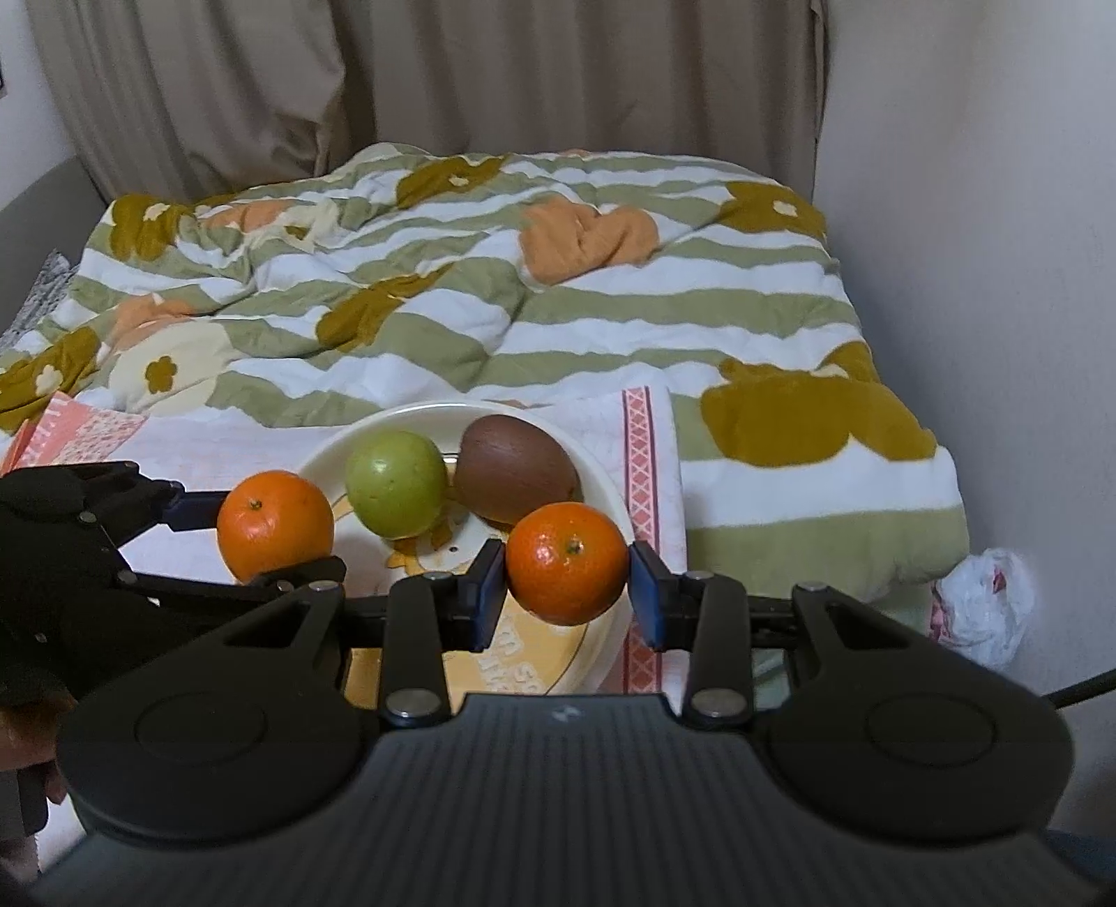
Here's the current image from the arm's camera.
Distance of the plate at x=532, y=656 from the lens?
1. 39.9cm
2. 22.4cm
2
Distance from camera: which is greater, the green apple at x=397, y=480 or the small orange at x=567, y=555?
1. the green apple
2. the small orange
1
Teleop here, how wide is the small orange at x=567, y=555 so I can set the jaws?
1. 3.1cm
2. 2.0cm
1
